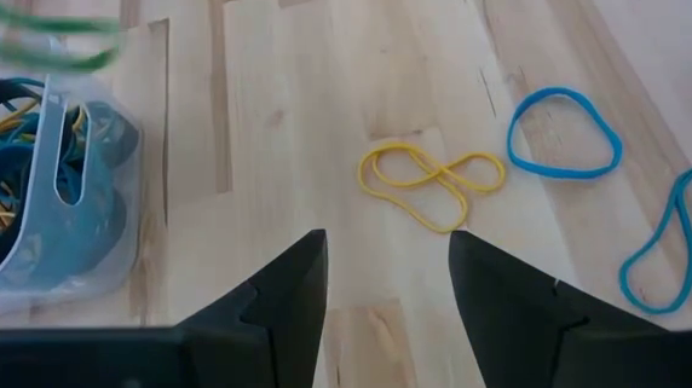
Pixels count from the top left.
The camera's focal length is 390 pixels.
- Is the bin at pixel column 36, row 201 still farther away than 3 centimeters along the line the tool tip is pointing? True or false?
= True.
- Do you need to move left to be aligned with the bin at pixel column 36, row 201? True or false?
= True.
